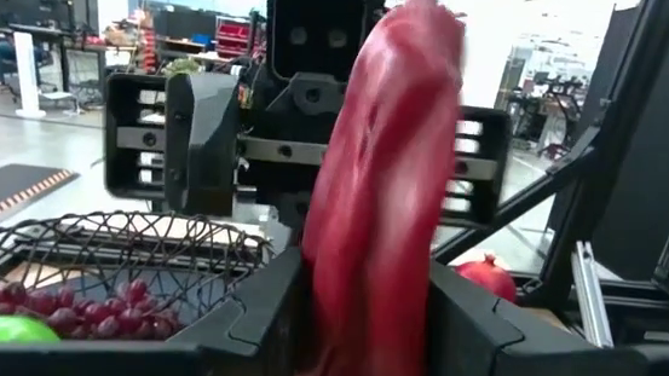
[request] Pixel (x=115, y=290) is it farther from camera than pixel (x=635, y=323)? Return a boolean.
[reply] False
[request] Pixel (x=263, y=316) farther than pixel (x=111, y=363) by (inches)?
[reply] 1.3 inches more distance.
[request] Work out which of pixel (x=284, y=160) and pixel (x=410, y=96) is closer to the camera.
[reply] Pixel (x=410, y=96), it seems.
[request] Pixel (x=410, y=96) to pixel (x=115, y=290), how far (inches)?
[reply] About 18.3 inches apart.
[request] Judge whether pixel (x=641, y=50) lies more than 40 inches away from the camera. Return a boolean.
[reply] False
